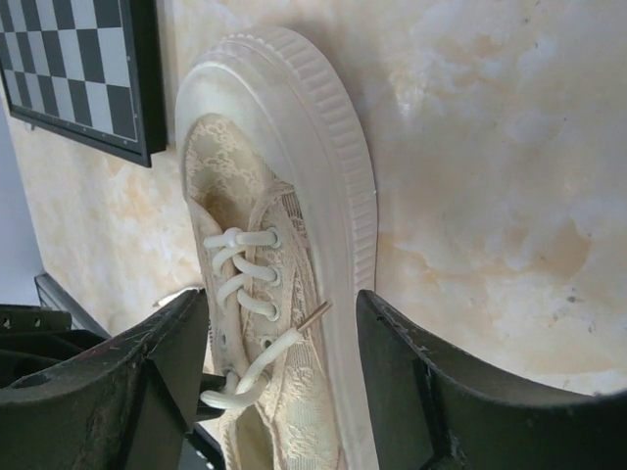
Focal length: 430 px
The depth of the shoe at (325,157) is 16 centimeters.
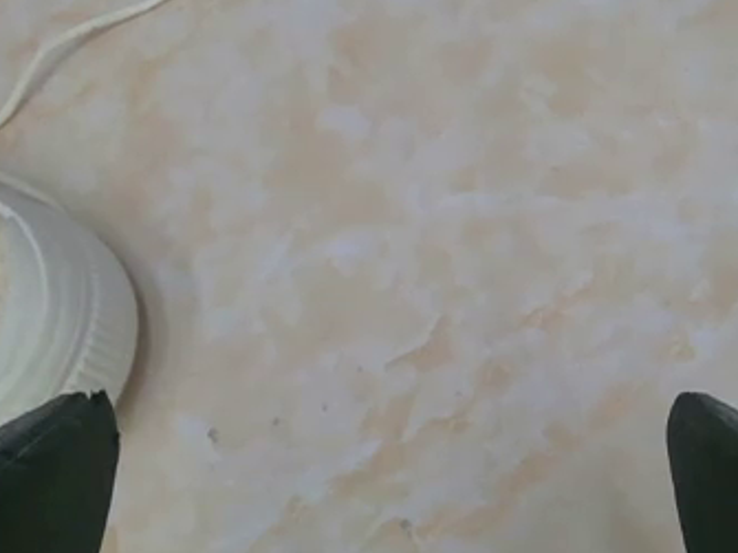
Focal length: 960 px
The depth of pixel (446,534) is 30 centimeters.
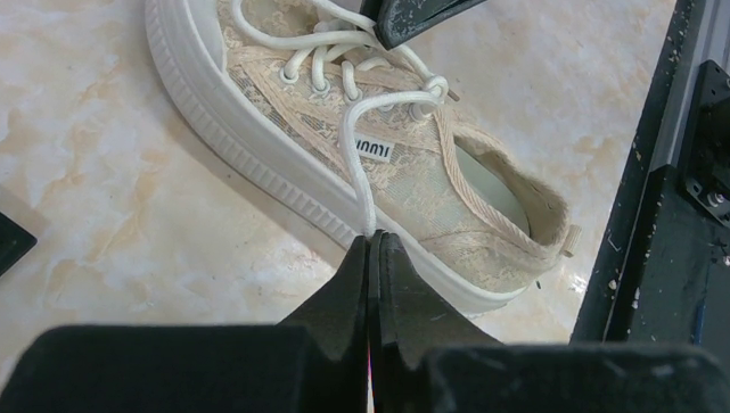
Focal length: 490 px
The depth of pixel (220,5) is 22 centimeters.
